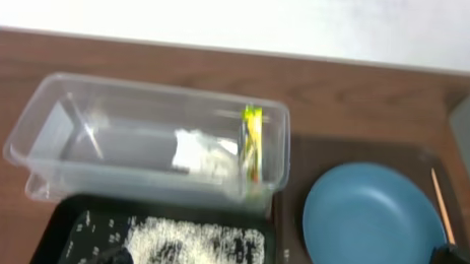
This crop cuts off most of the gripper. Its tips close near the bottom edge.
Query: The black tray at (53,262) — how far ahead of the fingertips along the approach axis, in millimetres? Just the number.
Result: 211
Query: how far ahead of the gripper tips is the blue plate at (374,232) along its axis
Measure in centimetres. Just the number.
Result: 30.9
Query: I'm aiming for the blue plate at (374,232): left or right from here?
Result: right
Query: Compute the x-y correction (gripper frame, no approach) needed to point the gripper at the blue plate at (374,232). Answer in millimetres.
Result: right 136 and down 253
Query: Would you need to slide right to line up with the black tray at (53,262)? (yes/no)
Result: no
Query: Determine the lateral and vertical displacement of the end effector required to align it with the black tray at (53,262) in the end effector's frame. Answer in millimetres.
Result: left 266 and down 217
